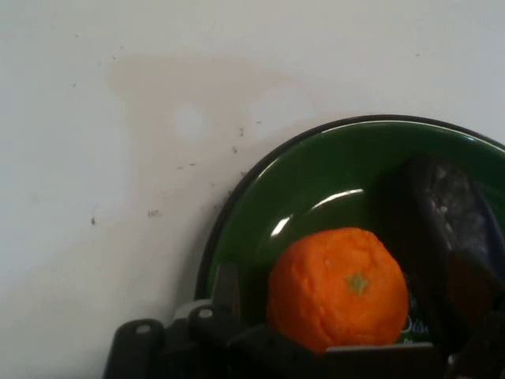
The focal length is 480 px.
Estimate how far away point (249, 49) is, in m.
0.317
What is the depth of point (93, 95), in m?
0.281
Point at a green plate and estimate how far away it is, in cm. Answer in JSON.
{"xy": [316, 185], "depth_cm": 26.9}
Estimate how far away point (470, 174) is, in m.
0.276
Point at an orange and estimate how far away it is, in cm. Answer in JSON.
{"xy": [337, 287], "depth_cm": 19.8}
